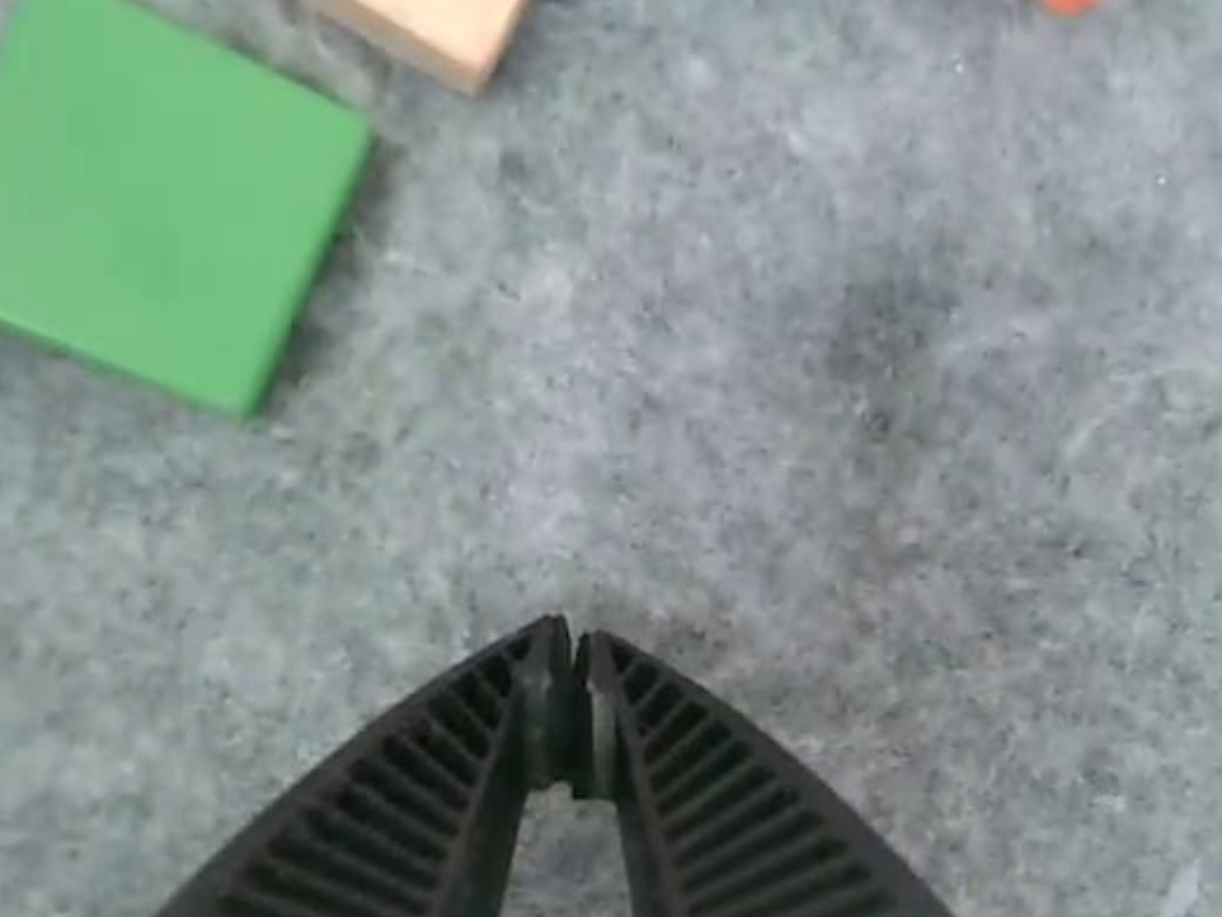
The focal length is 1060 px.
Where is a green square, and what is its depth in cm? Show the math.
Location: (135, 184)
Edges: (67, 348), (208, 37)
Size in the image = √((208 - 67)² + (348 - 37)²) = 341 px
Real size ≈ 3.5 cm
Distance = focal length × real size / size in the image = 1060 × 3.5 / 341 = 10.9 cm
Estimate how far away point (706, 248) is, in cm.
13.5
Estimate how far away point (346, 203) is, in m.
0.12
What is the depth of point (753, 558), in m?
0.14
